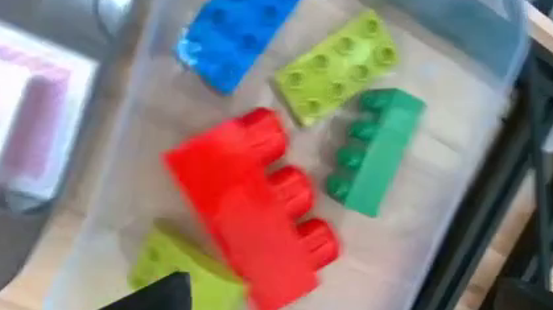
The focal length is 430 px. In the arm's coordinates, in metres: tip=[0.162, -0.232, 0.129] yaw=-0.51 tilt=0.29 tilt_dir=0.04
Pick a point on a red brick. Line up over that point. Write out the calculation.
Red brick: pixel (255, 224)
Where the gripper would land: (275, 215)
Gap right in the image ≈ -0.010 m
Gap up in the image ≈ -0.004 m
Image right, in the arm's axes = (cos(yaw), sin(yaw)) = (cos(-0.51), sin(-0.51)) = (0.873, -0.488)
Image up, in the arm's axes = (-sin(yaw), cos(yaw)) = (0.488, 0.873)
Move = gap right * image right + gap up * image up = -0.010 * (0.873, -0.488) + (-0.004) * (0.488, 0.873) = (-0.011, 0.001) m
New position = tip + move = (0.162, -0.232) + (-0.011, 0.001) = (0.151, -0.231) m
Distance to move = sqrt((-0.011)^2 + 0.001^2) = 0.011 m
Lined up before moving (within 0.02 m)? 0.011 < 0.02, so yes
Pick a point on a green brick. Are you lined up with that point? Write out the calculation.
Green brick: pixel (375, 144)
Where the gripper would land: (275, 215)
Gap right in the image ≈ 0.051 m
Gap up in the image ≈ 0.033 m
Image right, in the arm's axes = (cos(yaw), sin(yaw)) = (cos(-0.51), sin(-0.51)) = (0.873, -0.488)
Image up, in the arm's axes = (-sin(yaw), cos(yaw)) = (0.488, 0.873)
Move = gap right * image right + gap up * image up = 0.051 * (0.873, -0.488) + 0.033 * (0.488, 0.873) = (0.061, 0.004) m
New position = tip + move = (0.162, -0.232) + (0.061, 0.004) = (0.223, -0.228) m
Distance to move = sqrt(0.061^2 + 0.004^2) = 0.061 m
Lined up (within 0.02 m)? 0.061 >= 0.02, so no
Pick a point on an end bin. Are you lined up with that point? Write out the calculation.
End bin: pixel (465, 178)
Where the gripper would land: (275, 215)
Gap right in the image ≈ 0.130 m
Gap up in the image ≈ 0.010 m
Image right, in the arm's axes = (cos(yaw), sin(yaw)) = (cos(-0.51), sin(-0.51)) = (0.873, -0.488)
Image up, in the arm's axes = (-sin(yaw), cos(yaw)) = (0.488, 0.873)
Move = gap right * image right + gap up * image up = 0.130 * (0.873, -0.488) + 0.010 * (0.488, 0.873) = (0.118, -0.055) m
New position = tip + move = (0.162, -0.232) + (0.118, -0.055) = (0.280, -0.287) m
Distance to move = sqrt(0.118^2 + (-0.055)^2) = 0.130 m
Lined up (within 0.02 m)? 0.130 >= 0.02, so no
